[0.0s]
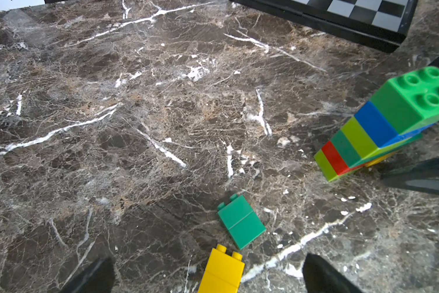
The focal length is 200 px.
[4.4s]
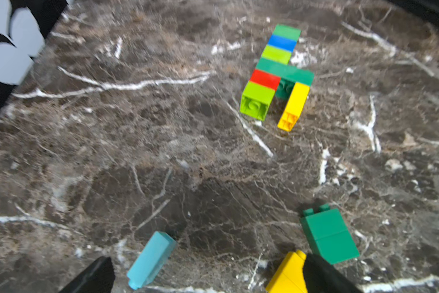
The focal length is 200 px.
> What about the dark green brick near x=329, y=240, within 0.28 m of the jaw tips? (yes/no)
yes
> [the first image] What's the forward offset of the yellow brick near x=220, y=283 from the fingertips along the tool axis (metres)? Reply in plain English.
It's 0.043 m.
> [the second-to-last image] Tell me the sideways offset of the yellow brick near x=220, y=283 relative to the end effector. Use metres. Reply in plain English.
Maybe 0.013 m right.
